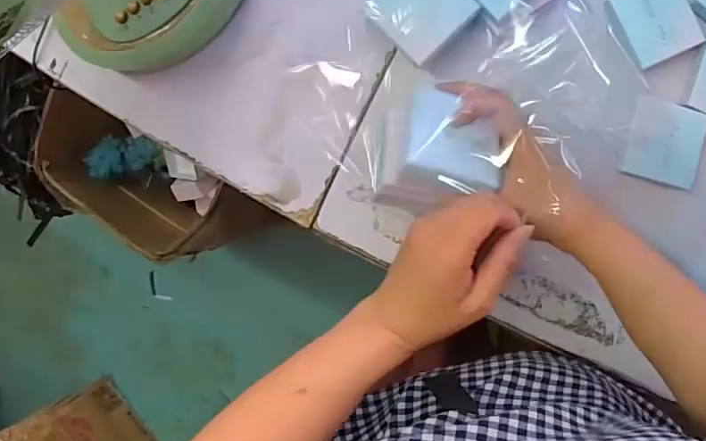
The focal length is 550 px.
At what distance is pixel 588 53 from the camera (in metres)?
0.451

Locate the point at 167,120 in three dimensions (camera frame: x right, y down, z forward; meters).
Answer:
(-0.209, -0.109, 0.586)

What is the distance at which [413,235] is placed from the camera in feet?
1.203

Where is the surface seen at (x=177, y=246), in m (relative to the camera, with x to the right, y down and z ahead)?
(-0.257, 0.039, 0.777)

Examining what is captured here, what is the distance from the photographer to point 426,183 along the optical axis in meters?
0.412

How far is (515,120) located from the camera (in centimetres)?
40.8

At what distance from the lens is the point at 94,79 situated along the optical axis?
60.0 centimetres

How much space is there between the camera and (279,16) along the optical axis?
53.2 centimetres

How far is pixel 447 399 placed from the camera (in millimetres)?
390

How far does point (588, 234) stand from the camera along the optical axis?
0.374m

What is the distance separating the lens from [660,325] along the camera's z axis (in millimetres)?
348

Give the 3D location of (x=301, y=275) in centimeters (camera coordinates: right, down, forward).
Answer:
(-13.1, 13.9, 139.8)

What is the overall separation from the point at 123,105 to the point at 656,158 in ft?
1.884
